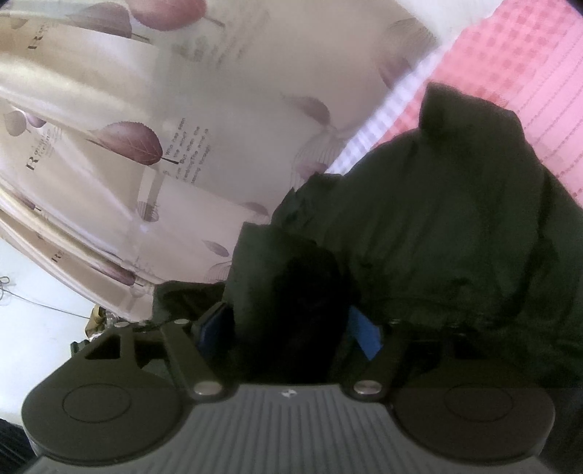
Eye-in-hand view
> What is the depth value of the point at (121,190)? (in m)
0.603 metres
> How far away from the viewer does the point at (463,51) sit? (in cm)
22.2 centimetres
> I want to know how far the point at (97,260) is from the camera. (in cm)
77.5 centimetres
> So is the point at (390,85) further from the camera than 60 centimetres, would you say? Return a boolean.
False
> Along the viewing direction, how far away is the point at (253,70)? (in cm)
34.0 centimetres
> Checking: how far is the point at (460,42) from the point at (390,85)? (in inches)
5.3 inches
